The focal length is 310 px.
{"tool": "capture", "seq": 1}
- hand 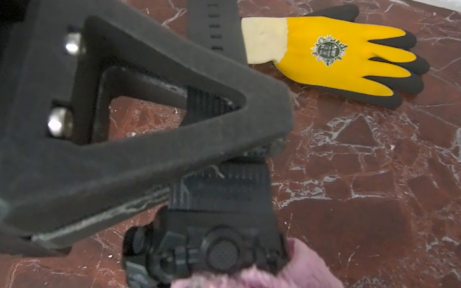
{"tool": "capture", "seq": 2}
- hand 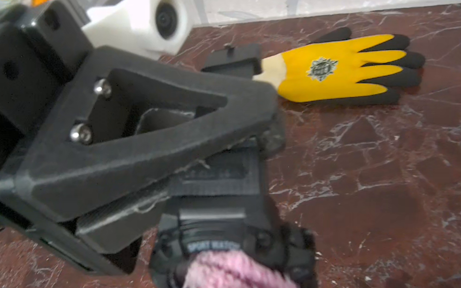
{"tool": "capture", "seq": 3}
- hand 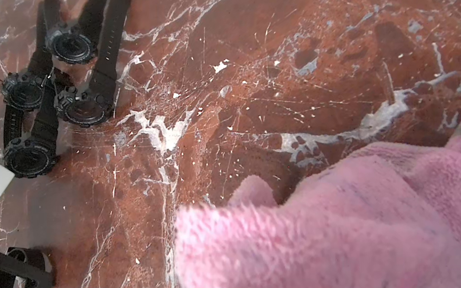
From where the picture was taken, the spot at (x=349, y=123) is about 22.3 centimeters away.
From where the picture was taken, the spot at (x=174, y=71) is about 30.0 centimeters away.
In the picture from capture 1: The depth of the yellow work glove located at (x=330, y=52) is 40.2 centimeters.
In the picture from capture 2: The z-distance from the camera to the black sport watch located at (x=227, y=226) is 9.3 centimeters.
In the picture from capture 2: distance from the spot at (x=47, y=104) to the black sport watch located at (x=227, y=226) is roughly 7.8 centimeters
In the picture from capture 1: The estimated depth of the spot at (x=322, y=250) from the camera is 32.8 centimeters.
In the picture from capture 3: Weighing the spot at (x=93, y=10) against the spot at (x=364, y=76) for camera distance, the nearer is the spot at (x=364, y=76).
